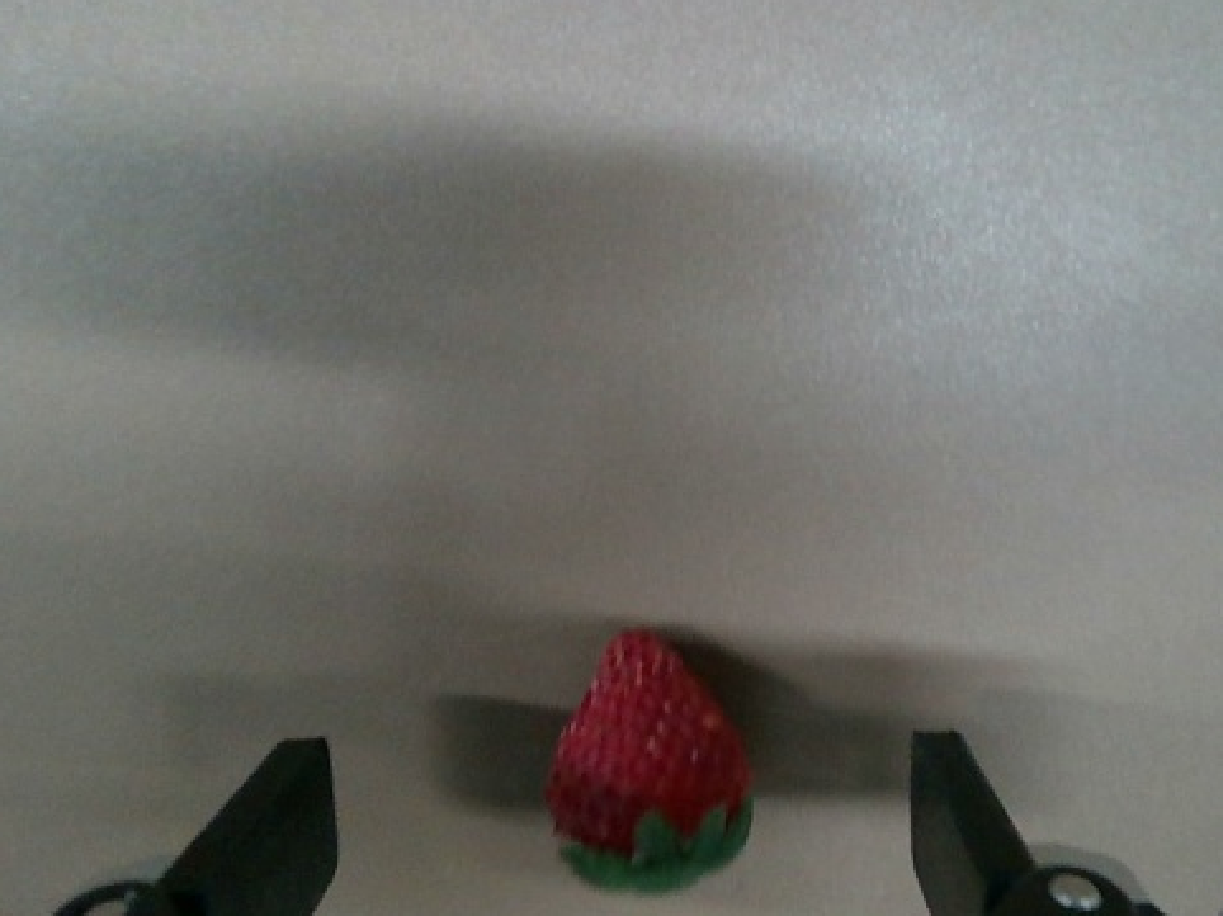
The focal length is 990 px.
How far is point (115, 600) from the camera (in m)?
0.16
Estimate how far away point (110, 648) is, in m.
0.16
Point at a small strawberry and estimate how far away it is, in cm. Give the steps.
Location: (650, 772)
Endpoints: (603, 884), (704, 688)
Apparent size = √((704 - 603)² + (884 - 688)²) = 220 px
Real size ≈ 3.2 cm
Depth = focal length · real size / apparent size = 990 · 3.2 / 220 = 14.4 cm
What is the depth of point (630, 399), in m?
0.15
